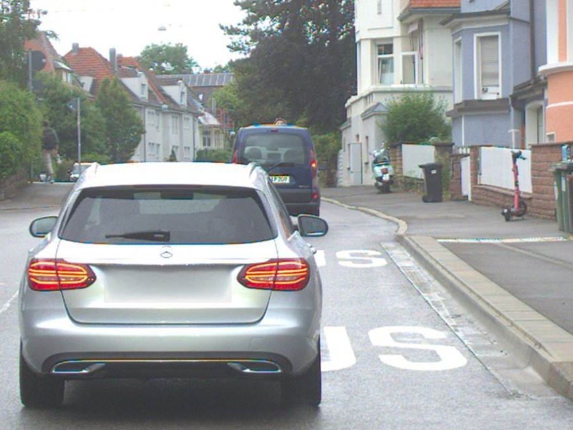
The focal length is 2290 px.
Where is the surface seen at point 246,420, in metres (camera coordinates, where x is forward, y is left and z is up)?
(12.71, 0.22, -1.13)

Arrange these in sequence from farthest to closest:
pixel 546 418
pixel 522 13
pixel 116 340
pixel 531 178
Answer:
pixel 522 13, pixel 531 178, pixel 546 418, pixel 116 340

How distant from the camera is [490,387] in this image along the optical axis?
589 inches

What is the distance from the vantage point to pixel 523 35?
2282 inches

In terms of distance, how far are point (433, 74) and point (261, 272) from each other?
2469 inches

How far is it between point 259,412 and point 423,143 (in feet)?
174

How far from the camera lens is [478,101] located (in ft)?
197

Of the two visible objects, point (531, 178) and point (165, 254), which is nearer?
point (165, 254)

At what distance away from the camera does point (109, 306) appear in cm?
1230

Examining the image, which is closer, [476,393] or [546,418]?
[546,418]

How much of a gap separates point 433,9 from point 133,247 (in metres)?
59.7

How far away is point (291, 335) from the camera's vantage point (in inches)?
484

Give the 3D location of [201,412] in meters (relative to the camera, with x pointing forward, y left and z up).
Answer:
(13.09, 0.49, -1.12)

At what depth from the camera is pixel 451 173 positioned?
53.7 meters

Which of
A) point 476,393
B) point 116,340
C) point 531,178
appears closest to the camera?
point 116,340

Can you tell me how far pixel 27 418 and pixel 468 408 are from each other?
107 inches

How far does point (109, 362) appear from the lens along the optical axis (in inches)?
481

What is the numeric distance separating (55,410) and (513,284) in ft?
35.1

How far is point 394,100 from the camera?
7202 centimetres

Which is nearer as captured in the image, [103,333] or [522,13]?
[103,333]

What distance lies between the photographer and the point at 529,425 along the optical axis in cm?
1283

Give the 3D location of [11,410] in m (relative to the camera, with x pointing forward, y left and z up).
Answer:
(12.79, 1.53, -1.08)

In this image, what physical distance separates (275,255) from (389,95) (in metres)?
61.8
